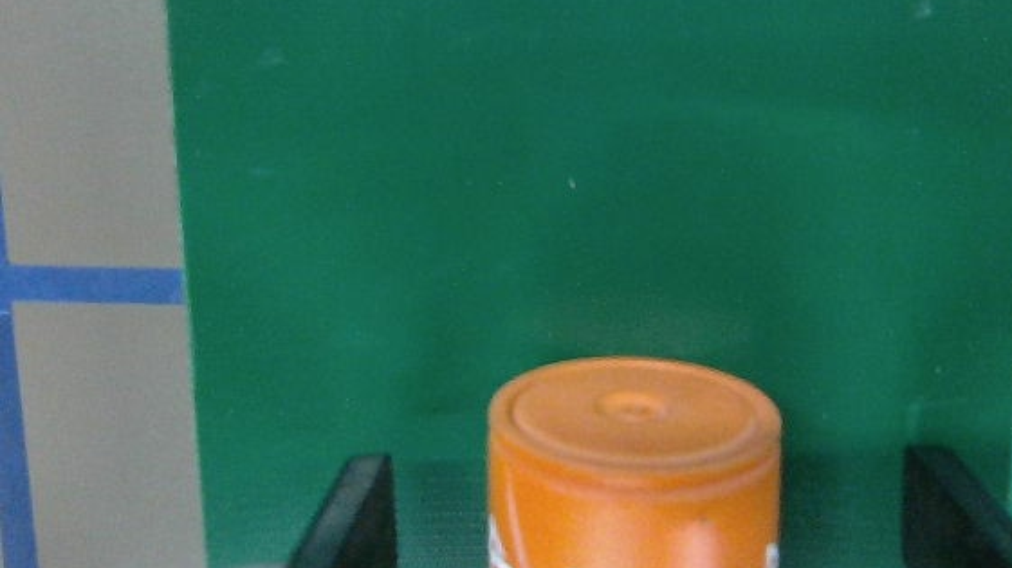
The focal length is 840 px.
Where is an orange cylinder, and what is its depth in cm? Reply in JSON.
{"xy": [635, 469], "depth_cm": 12.2}
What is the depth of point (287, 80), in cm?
15.0
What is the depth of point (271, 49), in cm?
15.0
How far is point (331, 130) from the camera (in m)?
0.151
